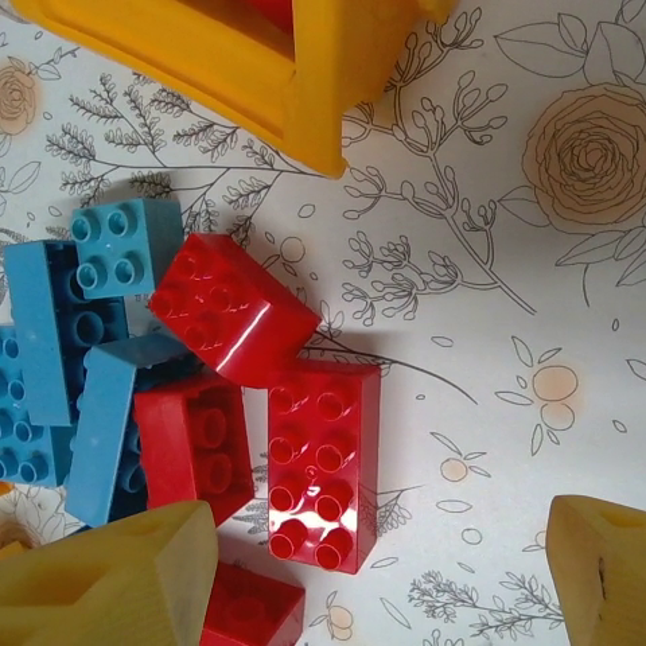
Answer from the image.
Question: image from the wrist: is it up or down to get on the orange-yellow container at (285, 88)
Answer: Up.

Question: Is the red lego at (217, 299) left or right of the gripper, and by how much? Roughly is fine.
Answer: 50 millimetres to the left.

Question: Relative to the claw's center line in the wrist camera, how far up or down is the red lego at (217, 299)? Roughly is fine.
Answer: 9 millimetres up.

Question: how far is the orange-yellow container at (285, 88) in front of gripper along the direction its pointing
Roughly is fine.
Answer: 66 millimetres.

